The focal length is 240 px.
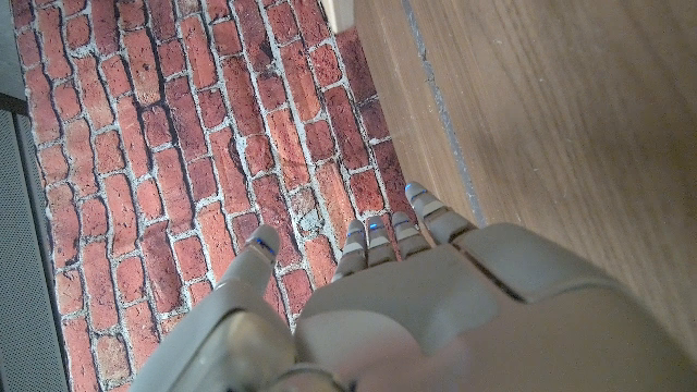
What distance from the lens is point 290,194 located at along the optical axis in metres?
0.54

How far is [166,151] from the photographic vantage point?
559 mm

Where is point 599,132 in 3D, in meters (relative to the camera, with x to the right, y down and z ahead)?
(0.122, -0.031, 0.115)

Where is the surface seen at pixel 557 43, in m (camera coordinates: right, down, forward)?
(0.109, -0.075, 0.123)

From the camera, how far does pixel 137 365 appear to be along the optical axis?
0.51 metres

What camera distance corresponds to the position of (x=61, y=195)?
0.57 meters

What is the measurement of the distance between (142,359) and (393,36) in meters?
0.74

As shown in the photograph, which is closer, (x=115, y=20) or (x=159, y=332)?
(x=159, y=332)

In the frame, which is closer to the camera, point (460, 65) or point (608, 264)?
point (608, 264)

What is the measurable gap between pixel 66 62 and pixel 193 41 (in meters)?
0.32

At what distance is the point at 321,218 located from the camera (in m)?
0.53

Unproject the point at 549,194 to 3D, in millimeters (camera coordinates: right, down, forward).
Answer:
(131, -5, 154)

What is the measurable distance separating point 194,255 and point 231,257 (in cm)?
8.3

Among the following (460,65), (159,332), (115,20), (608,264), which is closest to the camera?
(608,264)

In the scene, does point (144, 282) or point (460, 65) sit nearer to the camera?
point (460, 65)

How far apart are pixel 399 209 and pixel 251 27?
0.53m

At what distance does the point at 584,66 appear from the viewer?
11.4 cm

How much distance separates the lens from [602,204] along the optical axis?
123mm

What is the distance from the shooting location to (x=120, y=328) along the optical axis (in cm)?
51.6

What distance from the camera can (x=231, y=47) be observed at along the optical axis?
581 mm

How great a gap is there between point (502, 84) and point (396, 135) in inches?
12.23

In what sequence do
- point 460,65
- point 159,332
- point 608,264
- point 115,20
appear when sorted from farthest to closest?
point 115,20 > point 159,332 > point 460,65 > point 608,264

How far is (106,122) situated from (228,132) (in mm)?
303
